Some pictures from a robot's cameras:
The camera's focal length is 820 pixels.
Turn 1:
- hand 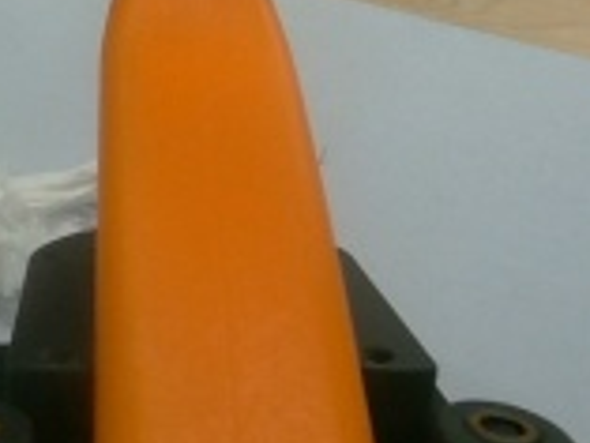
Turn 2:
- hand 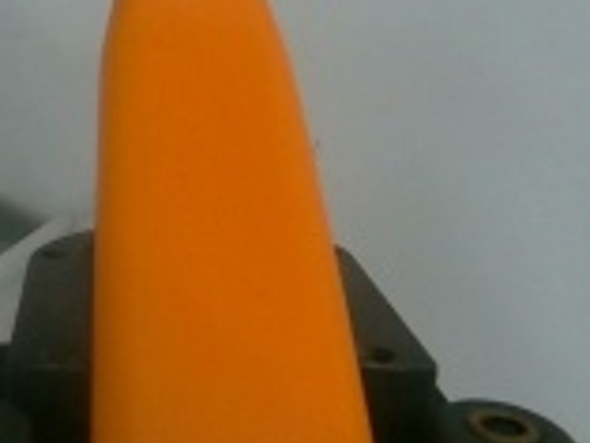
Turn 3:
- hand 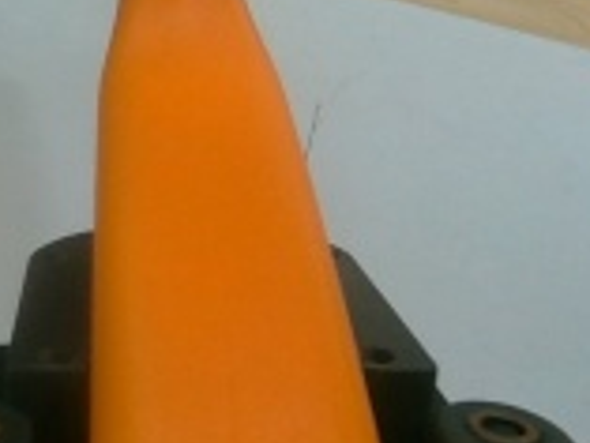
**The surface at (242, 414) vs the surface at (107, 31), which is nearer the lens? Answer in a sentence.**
The nearer one is the surface at (242, 414).

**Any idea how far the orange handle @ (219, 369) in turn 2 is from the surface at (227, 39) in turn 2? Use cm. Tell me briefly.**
Somewhere around 4.5 cm.

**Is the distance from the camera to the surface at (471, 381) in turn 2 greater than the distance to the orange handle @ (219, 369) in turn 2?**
yep

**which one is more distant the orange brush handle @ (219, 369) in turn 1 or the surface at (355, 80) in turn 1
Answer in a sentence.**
That would be the surface at (355, 80) in turn 1.

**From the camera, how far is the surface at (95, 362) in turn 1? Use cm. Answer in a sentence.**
It's roughly 7.7 cm from the lens.

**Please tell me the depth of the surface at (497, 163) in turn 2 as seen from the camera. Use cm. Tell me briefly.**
Maybe 17.7 cm.

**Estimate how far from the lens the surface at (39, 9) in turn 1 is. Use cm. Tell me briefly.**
37.4 cm from the camera.

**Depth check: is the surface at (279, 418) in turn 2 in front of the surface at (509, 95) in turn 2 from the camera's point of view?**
yep

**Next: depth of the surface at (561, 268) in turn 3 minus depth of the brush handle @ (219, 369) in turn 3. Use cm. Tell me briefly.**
Roughly 21.8 cm.

